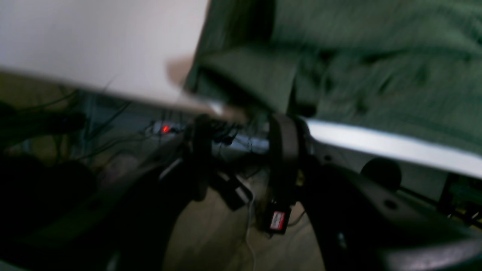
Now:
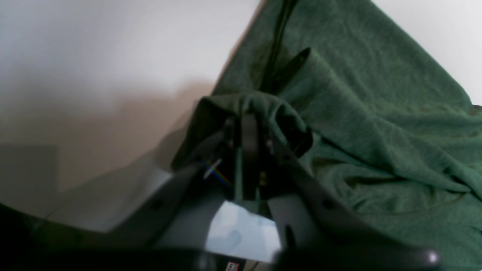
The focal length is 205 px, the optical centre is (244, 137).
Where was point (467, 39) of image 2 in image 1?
out of view
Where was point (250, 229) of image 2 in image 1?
hidden
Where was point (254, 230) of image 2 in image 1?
hidden
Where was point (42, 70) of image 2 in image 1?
out of view
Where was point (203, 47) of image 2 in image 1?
out of view
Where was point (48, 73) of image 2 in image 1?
out of view
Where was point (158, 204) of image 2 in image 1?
on the gripper
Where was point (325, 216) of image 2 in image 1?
on the gripper
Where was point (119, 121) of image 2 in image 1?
out of view
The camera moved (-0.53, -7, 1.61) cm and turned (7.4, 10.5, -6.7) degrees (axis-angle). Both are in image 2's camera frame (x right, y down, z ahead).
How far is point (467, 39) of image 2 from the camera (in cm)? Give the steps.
In image 1: out of view, so can't triangulate
Depth ≈ 20.7 cm
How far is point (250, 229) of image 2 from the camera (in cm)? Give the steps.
In image 1: hidden, so can't triangulate
Depth ≈ 13.9 cm
